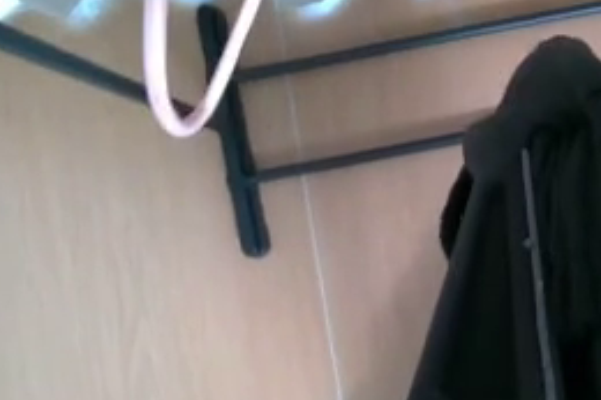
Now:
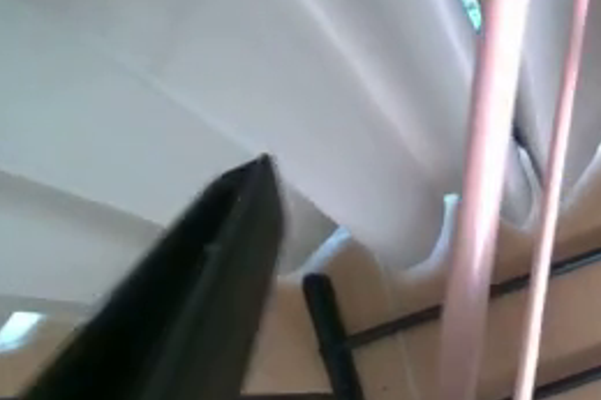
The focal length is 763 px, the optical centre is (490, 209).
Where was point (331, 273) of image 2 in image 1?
[226, 9]
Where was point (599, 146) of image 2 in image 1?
out of view
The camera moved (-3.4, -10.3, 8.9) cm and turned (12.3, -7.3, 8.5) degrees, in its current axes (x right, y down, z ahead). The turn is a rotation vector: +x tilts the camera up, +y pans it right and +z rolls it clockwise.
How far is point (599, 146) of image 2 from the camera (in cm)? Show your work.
Match in image 1: out of view, so can't triangulate
Depth by eye ≈ 115.8 cm
